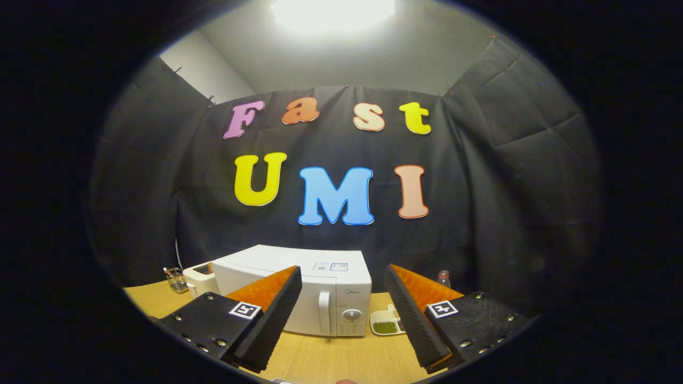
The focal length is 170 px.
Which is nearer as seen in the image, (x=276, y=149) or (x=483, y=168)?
(x=483, y=168)

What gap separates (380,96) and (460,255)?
1134 millimetres

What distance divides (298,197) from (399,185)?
0.482 meters

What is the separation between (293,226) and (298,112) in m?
0.750

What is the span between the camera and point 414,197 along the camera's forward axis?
784 millimetres

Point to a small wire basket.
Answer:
(175,279)

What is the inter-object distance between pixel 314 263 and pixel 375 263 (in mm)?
421

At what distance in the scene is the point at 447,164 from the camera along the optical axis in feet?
2.522

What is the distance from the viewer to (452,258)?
672mm

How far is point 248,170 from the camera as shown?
32.34 inches

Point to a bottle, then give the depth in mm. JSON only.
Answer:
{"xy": [443, 279], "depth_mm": 352}

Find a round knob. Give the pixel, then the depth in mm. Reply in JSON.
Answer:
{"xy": [351, 314], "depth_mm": 288}

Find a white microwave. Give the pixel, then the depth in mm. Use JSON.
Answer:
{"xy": [320, 288], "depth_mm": 298}

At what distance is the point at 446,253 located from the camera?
27.32 inches

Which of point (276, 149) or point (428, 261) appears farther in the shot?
point (276, 149)

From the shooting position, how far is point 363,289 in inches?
11.58

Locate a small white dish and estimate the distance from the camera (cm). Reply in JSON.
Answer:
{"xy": [385, 324], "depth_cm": 37.1}

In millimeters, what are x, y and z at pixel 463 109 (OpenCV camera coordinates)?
(660, -580, 695)

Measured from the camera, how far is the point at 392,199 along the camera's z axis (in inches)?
31.08

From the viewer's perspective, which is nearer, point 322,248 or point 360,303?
point 360,303

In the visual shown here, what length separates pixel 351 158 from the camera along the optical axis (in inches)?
32.76

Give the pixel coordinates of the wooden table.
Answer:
[331, 357]

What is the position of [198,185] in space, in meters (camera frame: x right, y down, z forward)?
(-0.886, -0.093, 0.761)
